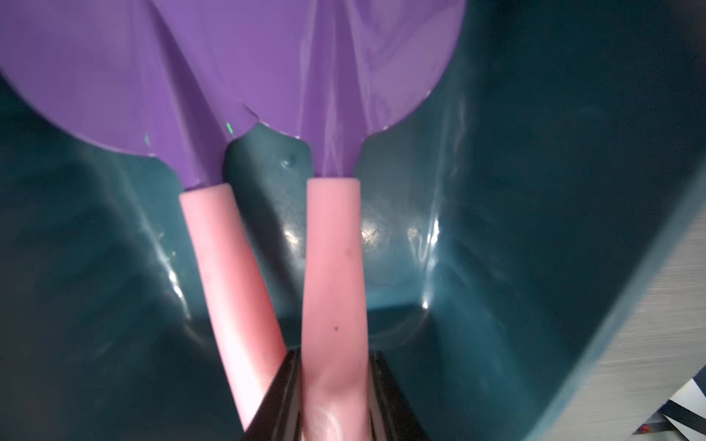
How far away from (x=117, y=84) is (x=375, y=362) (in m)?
0.12

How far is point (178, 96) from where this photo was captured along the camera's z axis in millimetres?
78

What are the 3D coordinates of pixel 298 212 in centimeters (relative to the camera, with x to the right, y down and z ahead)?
(-2.0, -0.4, 11.4)

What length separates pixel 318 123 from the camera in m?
0.08

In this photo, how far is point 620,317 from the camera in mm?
58

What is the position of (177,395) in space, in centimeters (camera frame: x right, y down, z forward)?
(-8.0, 8.0, 12.2)

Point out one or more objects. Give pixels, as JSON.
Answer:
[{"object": "blue box", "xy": [535, 191]}, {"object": "purple shovel", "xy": [332, 248]}]

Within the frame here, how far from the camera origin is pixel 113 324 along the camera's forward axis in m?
0.10

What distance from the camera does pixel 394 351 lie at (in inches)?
5.92

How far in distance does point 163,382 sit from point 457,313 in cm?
14.7

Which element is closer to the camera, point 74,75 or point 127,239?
point 74,75

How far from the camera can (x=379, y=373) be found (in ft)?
0.25

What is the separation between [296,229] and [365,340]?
58 mm

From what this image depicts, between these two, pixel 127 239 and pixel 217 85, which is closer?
pixel 217 85

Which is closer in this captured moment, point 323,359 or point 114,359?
point 323,359

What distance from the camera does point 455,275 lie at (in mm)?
121

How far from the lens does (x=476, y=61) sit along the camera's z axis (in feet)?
0.29
